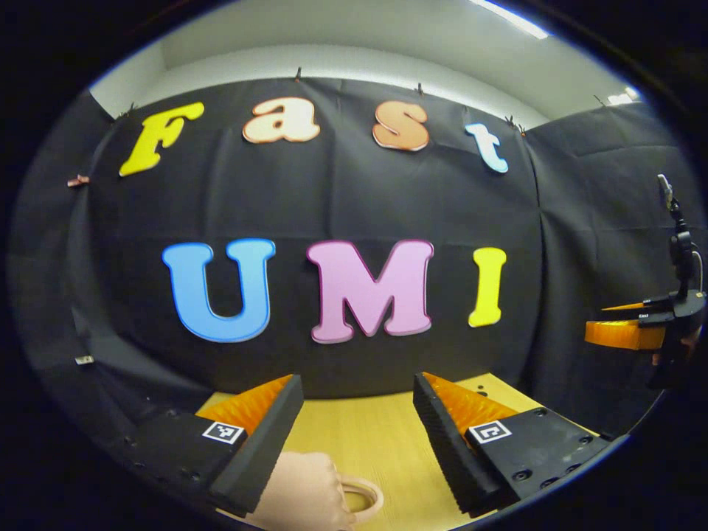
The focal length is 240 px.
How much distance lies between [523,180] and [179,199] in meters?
1.274

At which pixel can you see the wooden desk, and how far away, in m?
[389, 442], 0.483 m

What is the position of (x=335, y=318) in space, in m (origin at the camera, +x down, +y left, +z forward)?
(0.164, 0.051, 0.641)

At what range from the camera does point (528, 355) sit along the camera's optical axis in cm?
79.4

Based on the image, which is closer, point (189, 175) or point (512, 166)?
point (189, 175)

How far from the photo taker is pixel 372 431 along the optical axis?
1.794 feet

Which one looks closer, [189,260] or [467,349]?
[189,260]

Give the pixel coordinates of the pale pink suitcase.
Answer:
(304, 490)

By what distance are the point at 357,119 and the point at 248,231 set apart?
518 millimetres

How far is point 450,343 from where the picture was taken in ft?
2.425

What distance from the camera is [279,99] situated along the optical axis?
58.5 centimetres

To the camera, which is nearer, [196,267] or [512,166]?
[196,267]

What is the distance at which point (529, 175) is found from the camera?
78.7 cm

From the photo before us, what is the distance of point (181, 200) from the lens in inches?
21.06

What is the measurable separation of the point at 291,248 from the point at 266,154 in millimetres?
323

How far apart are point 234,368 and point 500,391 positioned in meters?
0.949

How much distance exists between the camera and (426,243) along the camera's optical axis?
2.230 feet

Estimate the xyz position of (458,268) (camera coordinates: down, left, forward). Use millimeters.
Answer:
(8, -332, 712)

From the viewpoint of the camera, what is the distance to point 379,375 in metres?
0.701
